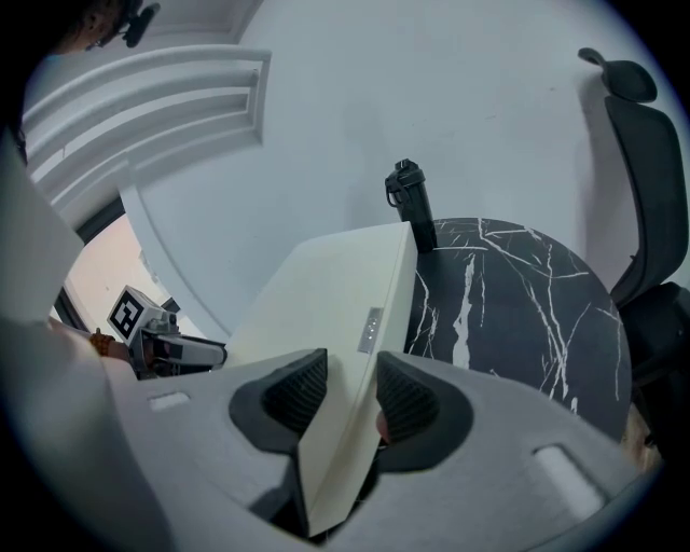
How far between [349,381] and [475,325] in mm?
189

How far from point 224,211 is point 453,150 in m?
1.34

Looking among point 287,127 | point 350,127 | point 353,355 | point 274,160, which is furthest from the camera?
point 274,160

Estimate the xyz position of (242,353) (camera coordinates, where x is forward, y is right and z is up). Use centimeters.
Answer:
(15.5, -11.9, -9.3)

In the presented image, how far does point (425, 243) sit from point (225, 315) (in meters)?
1.21

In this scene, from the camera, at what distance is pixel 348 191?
0.87 metres

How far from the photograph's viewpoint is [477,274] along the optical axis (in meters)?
0.25

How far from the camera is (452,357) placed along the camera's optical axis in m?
0.17

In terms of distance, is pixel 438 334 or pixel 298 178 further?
pixel 298 178

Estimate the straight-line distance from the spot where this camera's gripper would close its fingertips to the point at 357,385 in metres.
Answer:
0.03

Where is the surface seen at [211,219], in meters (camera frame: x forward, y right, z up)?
(0.876, -0.902, 0.350)

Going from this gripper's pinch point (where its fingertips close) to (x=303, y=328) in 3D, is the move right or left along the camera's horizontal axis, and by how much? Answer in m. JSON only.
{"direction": "left", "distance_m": 0.031}

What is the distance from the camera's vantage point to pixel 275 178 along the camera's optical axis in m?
1.19

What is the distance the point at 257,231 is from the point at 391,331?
48.91 inches

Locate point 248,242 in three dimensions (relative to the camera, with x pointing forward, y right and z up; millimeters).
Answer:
(1047, -700, 211)

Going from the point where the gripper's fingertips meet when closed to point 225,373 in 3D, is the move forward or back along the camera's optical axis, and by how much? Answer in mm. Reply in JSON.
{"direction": "back", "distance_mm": 46}

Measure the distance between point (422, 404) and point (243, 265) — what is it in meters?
1.23

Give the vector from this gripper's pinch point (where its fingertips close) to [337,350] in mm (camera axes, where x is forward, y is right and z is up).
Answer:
(10, 0, -7)

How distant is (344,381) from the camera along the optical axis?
0.341ft

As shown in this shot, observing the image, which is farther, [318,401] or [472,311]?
[472,311]

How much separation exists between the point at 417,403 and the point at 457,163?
30.62 inches

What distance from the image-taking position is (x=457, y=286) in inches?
9.89

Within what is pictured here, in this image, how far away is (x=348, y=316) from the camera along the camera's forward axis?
5.08 inches

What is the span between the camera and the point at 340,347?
11.7 cm

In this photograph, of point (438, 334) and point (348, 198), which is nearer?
point (438, 334)

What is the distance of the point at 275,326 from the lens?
154 millimetres

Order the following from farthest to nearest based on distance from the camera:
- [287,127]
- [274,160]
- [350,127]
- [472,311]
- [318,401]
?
[274,160]
[287,127]
[350,127]
[472,311]
[318,401]
